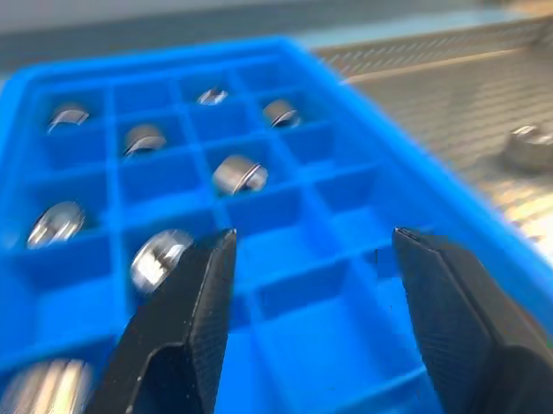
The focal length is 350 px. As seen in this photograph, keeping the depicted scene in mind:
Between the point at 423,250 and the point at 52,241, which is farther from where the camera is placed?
the point at 52,241

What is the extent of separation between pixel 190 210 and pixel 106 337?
0.239 ft

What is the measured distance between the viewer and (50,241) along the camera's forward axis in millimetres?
172

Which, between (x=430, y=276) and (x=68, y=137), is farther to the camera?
(x=68, y=137)

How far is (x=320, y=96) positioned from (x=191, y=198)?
12.2 cm

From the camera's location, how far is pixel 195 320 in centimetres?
6.2

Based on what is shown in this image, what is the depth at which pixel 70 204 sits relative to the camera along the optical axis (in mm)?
192

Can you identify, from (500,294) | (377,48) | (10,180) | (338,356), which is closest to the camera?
(500,294)

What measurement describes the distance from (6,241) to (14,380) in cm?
6.9

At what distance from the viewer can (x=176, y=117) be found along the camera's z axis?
0.847ft

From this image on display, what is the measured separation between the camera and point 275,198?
196 mm

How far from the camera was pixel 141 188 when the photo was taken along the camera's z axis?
0.219 m

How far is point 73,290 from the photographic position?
0.174m

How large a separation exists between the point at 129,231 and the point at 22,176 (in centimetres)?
7.8

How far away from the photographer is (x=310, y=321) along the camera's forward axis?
0.539 feet

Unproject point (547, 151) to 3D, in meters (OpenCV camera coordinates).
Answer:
(0.204, -0.042, 0.255)

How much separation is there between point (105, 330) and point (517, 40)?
60.4 centimetres

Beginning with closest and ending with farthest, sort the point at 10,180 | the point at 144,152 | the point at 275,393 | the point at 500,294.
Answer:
the point at 500,294
the point at 275,393
the point at 10,180
the point at 144,152

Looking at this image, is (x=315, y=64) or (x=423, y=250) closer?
(x=423, y=250)

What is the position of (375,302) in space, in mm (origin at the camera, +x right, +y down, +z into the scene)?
(42, 41, 147)

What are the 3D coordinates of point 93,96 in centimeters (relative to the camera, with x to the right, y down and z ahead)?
(-14.7, -8.9, 27.6)

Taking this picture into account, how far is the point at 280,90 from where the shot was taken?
285 mm

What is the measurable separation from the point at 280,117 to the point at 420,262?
0.198m
